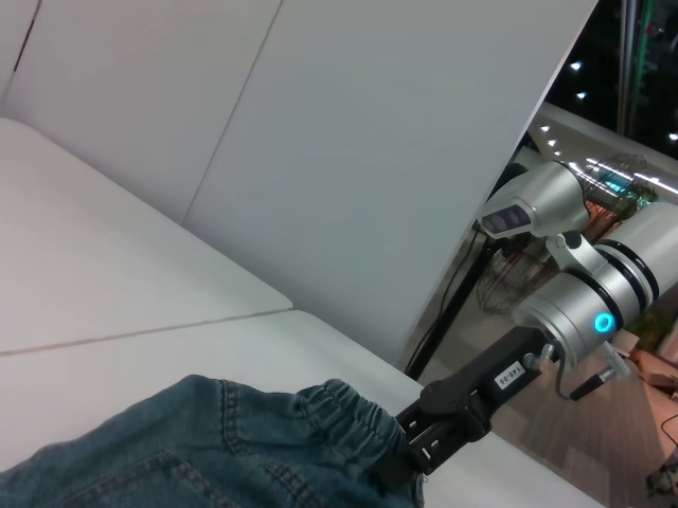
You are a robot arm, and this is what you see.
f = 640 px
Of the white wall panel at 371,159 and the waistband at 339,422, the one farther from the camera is the white wall panel.
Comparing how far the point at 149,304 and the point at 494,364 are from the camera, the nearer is the point at 494,364.
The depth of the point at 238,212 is 930 millimeters.
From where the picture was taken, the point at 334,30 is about 865 millimeters away.
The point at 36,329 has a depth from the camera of 496 millimeters.
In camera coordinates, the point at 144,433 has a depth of 398 millimeters.
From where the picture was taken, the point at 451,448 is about 484 millimeters away.
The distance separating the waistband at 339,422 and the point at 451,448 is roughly 88 millimeters.
